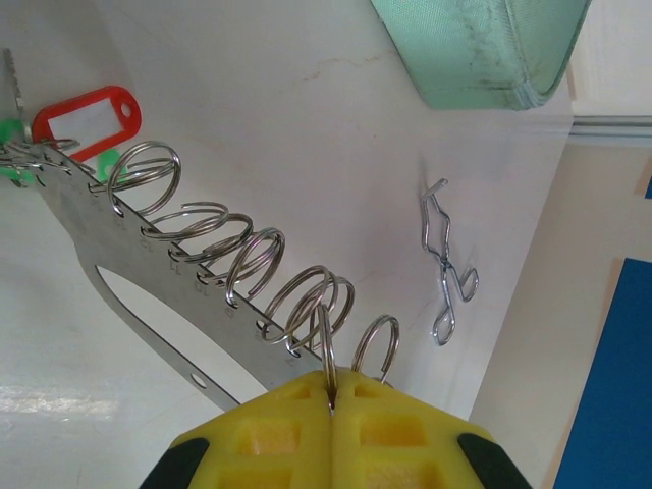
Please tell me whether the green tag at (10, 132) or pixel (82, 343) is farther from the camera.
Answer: Between pixel (82, 343) and the green tag at (10, 132), the one that lies farther from the camera is pixel (82, 343).
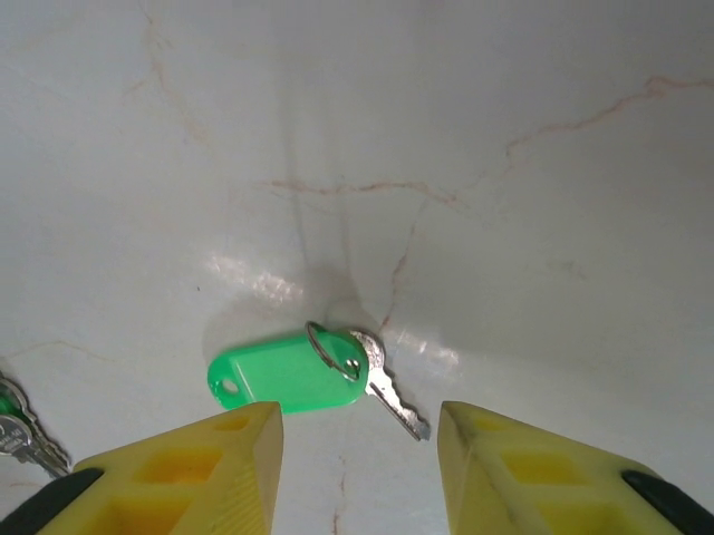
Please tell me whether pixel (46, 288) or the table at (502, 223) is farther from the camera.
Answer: Between the table at (502, 223) and pixel (46, 288), the one that lies farther from the camera is pixel (46, 288).
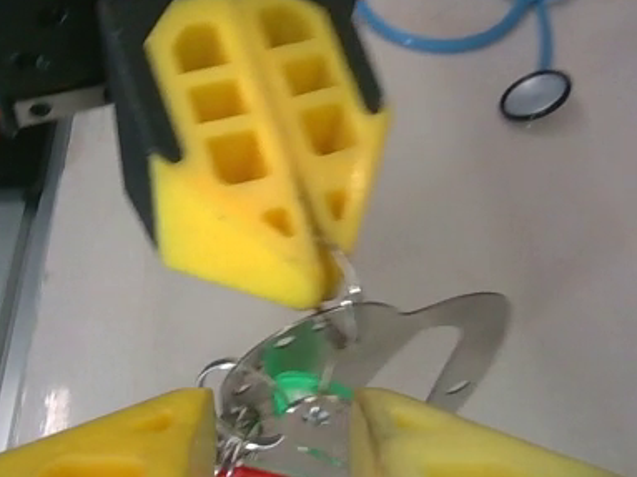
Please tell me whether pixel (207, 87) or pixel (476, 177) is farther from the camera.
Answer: Between pixel (476, 177) and pixel (207, 87), the one that lies farther from the camera is pixel (476, 177).
